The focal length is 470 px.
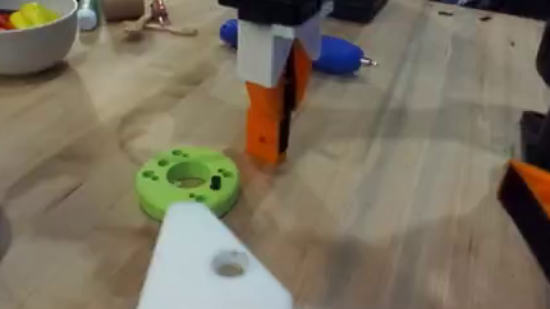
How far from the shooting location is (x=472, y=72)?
65.5 cm

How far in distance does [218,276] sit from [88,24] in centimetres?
65.3

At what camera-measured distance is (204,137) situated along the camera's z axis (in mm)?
492

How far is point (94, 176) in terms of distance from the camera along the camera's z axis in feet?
1.416

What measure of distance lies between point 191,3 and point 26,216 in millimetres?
534

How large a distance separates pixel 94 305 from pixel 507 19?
2.753ft

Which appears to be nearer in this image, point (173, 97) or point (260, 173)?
point (260, 173)

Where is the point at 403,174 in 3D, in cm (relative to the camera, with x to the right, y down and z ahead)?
(12.8, 2.0, 45.9)

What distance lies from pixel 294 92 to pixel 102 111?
23.1 cm

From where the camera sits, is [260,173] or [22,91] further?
[22,91]

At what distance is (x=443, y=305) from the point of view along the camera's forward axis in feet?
1.108

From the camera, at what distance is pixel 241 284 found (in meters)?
0.128

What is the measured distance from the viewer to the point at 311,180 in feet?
1.457

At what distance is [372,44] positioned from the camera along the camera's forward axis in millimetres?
719

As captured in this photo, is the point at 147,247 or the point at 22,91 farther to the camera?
the point at 22,91

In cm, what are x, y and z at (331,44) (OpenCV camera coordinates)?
(7.4, -14.4, 60.3)

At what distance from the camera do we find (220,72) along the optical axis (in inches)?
24.07
